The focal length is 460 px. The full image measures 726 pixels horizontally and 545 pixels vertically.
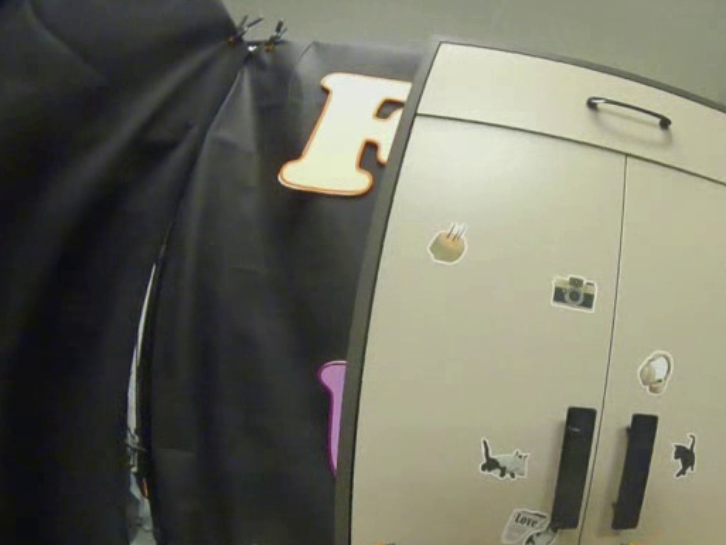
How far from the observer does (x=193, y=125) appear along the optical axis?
798mm

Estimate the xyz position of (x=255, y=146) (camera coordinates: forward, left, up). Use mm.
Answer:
(871, 230, 287)

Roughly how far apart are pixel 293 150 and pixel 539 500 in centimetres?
78.0

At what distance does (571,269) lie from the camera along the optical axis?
43.4cm

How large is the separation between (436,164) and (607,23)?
2093 millimetres

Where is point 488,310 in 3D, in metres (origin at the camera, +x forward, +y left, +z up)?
(0.435, -0.124, -0.042)

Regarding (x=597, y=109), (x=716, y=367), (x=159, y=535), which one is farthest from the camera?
(x=159, y=535)

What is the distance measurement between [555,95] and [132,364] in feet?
2.64

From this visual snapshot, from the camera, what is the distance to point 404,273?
0.45m

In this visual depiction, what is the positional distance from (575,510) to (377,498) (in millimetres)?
204

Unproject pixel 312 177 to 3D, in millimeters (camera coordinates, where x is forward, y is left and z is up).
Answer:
(829, 102, 199)

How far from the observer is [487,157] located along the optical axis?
0.47m

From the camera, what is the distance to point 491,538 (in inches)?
15.04

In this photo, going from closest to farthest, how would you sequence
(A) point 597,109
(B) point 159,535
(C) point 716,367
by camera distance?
(C) point 716,367
(A) point 597,109
(B) point 159,535

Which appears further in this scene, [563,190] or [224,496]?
[224,496]

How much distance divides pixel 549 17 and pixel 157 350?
2.33m

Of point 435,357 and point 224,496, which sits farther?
point 224,496

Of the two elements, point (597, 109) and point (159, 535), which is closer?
point (597, 109)

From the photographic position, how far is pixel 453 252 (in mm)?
452

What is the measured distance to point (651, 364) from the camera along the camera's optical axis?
1.299 feet

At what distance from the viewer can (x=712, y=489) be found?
0.34 meters

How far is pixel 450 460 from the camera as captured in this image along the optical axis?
16.01 inches

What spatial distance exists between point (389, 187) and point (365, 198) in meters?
0.35
